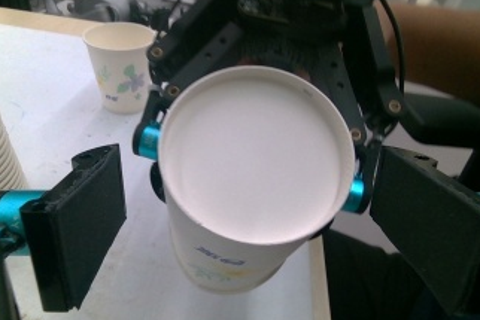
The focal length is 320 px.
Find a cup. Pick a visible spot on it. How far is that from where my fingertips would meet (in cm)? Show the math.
Where the fingertips would meet: pixel (246, 180), depth ≈ 11.4 cm
Cup: pixel (120, 40), depth ≈ 35.6 cm
Forward = object depth − fingertip depth = 35.6 − 11.4 = 24.2 cm
Right of the fingertips ≈ -11.9 cm
Down from the fingertips ≈ -13.8 cm
Total distance = √(forward² + right² + down²) = √(24.2² + (-11.9)² + (-13.8)²) = 30.3 cm
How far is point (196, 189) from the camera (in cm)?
9.2
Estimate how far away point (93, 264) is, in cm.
8.1
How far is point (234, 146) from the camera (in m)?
0.10
